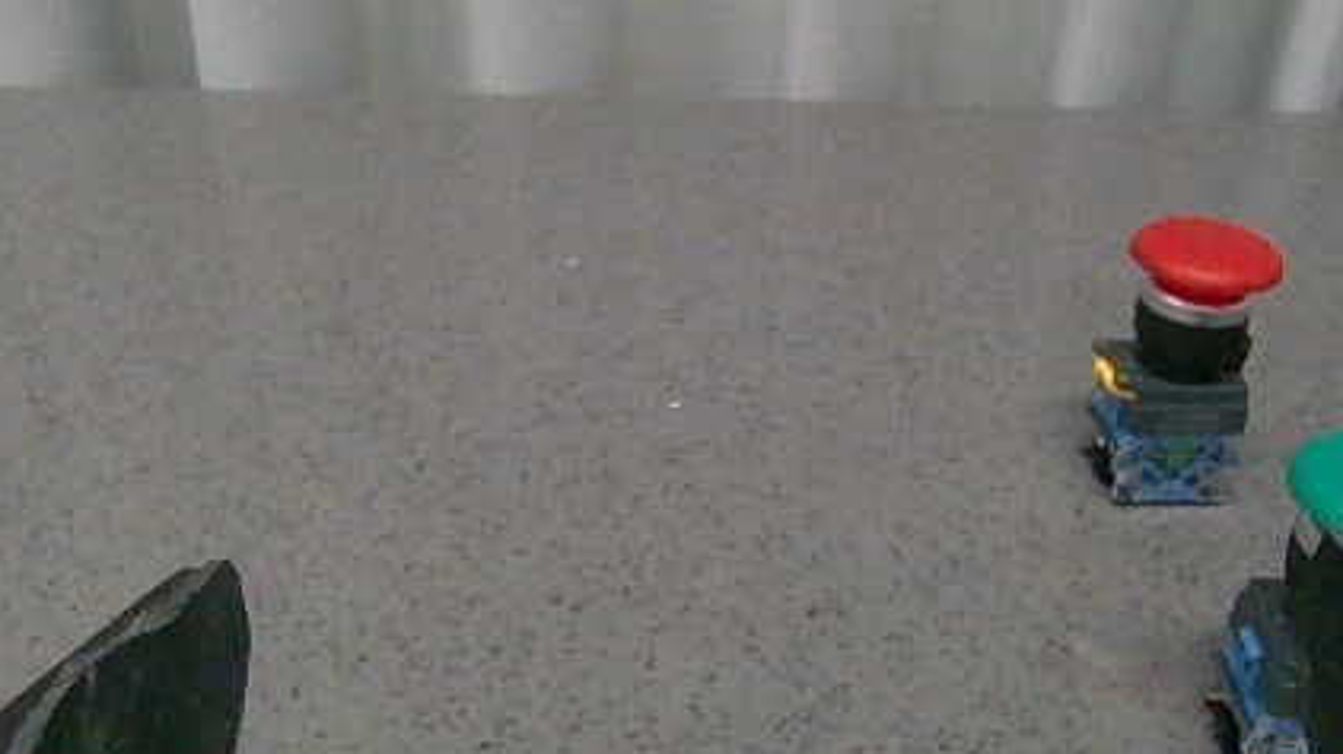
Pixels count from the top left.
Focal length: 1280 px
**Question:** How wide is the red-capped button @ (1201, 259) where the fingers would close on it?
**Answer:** 3.7 centimeters

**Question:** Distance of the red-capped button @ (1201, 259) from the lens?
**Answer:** 33.1 centimeters

